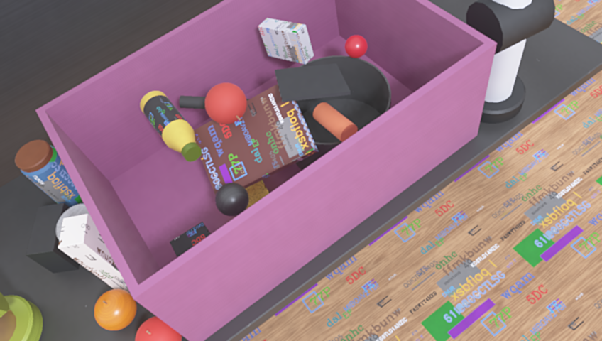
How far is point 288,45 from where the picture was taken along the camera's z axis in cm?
88.2

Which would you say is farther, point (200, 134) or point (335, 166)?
point (200, 134)

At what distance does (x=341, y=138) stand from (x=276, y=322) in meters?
0.881

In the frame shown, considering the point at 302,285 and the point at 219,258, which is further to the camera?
the point at 302,285

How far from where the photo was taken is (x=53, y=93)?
114.3 cm

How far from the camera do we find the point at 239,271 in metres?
0.691

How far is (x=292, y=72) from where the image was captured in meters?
0.805

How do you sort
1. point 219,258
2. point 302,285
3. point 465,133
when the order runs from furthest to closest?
1. point 465,133
2. point 302,285
3. point 219,258

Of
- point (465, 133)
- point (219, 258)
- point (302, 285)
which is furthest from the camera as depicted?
point (465, 133)

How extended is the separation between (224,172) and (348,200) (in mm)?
213

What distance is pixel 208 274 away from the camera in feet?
2.120

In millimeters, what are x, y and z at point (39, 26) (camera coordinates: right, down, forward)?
(-548, -301, 1029)

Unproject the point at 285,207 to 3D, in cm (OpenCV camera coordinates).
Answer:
(-2.1, 5.0, 65.3)

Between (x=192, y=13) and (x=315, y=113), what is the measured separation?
1.927 feet

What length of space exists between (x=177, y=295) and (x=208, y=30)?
477 millimetres

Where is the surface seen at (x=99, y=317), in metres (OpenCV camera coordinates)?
(-0.311, 0.227, 0.759)

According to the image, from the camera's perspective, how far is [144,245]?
33.30 inches

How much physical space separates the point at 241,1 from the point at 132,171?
39.2cm

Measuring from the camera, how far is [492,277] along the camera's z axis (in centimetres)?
144.4

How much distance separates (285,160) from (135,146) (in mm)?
340

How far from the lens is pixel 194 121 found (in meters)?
0.997

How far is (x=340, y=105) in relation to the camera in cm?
97.3
